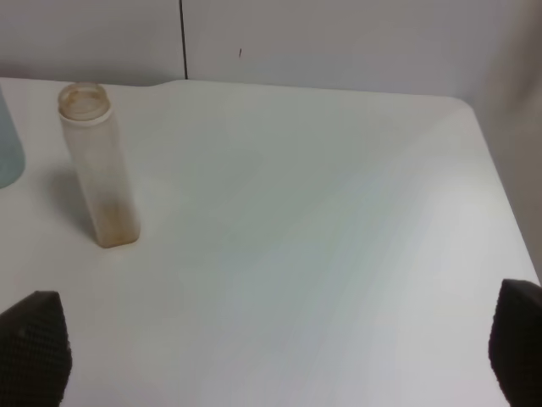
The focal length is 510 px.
Operator: Order point (338, 102) and point (264, 312) by distance to the camera: which is closest?
Robot: point (264, 312)
Operator: From point (223, 264), how far is point (338, 102)? Answer in m. Leave out the unit.
Robot: 0.305
Operator: What is the Euclidean distance between point (264, 312) and point (41, 63)? Answer in m. Leave out the unit.
Robot: 0.438
